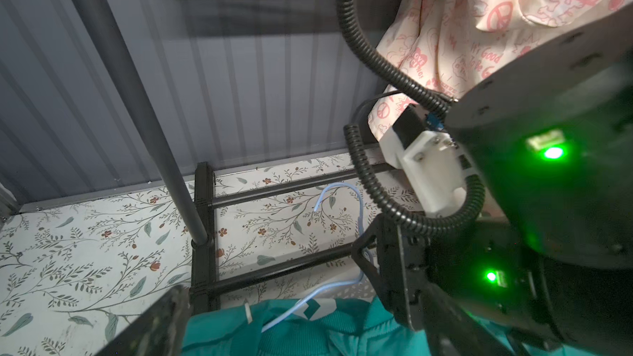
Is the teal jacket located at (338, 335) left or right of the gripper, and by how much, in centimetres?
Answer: 3.1 cm to the right to line up with the teal jacket located at (338, 335).
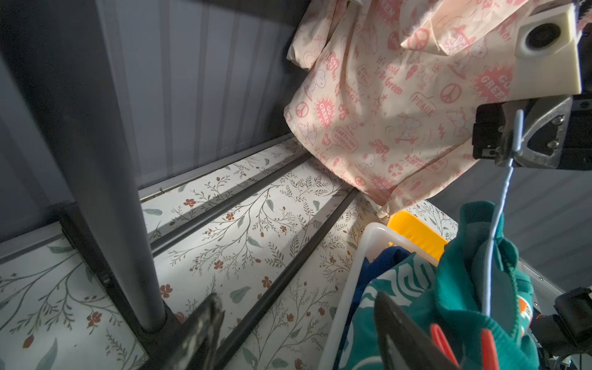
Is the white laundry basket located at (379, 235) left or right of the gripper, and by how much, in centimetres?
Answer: 14.8 cm to the right to line up with the white laundry basket located at (379, 235).
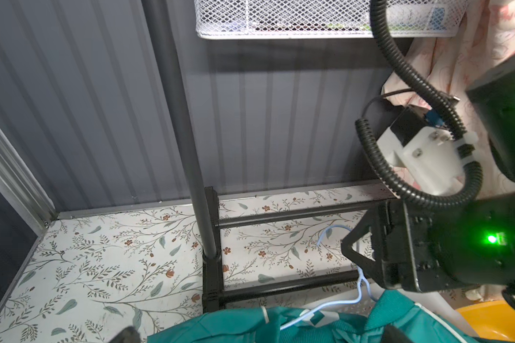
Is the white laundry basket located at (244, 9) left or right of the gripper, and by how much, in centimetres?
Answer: 1.7 cm to the left to line up with the white laundry basket located at (244, 9).
